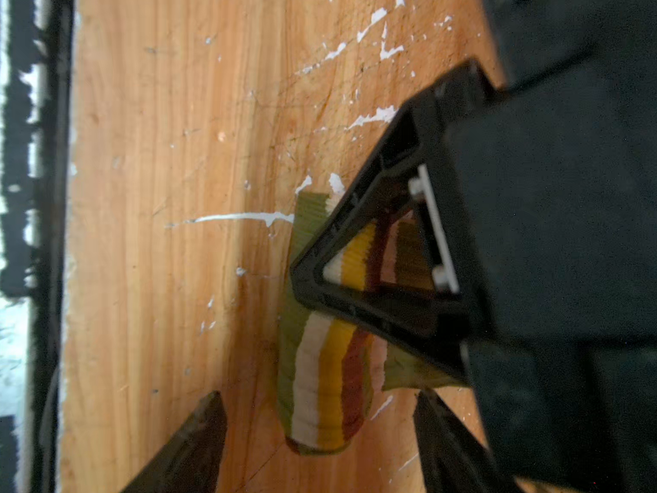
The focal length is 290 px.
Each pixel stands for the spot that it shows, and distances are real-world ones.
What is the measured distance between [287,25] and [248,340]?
0.125m

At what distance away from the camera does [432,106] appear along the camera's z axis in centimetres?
6.2

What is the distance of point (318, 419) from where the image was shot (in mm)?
112

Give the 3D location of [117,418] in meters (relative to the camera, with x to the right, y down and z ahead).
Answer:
(-0.078, 0.060, 0.106)

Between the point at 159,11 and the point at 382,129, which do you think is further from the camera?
the point at 382,129

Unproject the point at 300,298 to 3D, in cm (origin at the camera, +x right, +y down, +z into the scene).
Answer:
(-1.2, 2.0, 11.9)

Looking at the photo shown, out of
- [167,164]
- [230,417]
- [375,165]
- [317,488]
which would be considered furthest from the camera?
[317,488]

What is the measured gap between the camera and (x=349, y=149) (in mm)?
139

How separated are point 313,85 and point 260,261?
7.6 cm

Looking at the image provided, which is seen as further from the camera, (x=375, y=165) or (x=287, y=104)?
(x=287, y=104)

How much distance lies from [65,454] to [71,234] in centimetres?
7.2

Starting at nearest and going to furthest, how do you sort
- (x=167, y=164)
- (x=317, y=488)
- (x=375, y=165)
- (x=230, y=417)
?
(x=375, y=165) → (x=167, y=164) → (x=230, y=417) → (x=317, y=488)

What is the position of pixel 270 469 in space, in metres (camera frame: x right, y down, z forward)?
(-0.028, 0.101, 0.141)

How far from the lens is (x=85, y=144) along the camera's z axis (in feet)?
0.298

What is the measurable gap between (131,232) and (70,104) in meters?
0.041

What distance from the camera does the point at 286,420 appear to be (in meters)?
0.121

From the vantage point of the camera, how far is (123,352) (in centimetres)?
10.4

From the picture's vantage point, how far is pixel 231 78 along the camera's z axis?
109 millimetres

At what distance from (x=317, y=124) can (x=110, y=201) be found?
0.085 meters

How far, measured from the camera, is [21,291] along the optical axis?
91 millimetres

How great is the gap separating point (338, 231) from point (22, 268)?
0.337ft

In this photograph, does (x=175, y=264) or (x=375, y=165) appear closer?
(x=375, y=165)

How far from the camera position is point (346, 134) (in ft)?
0.450
